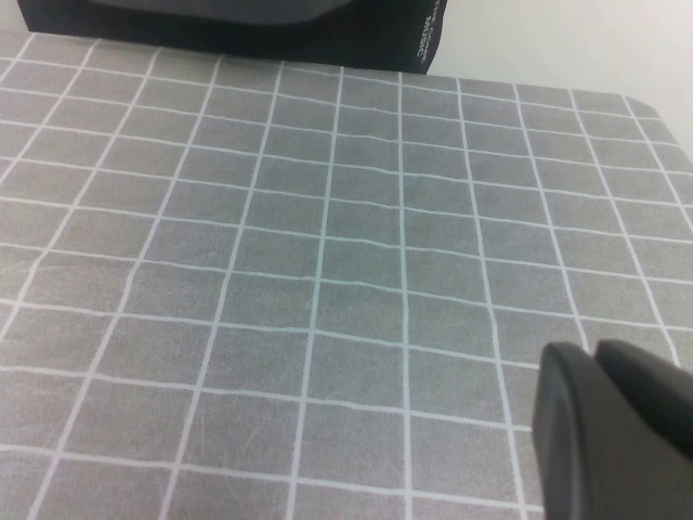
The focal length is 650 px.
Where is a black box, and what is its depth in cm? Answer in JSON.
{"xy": [238, 27], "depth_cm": 66.9}
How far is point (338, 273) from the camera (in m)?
0.456
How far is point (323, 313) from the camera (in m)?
0.425
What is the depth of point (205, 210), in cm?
49.1
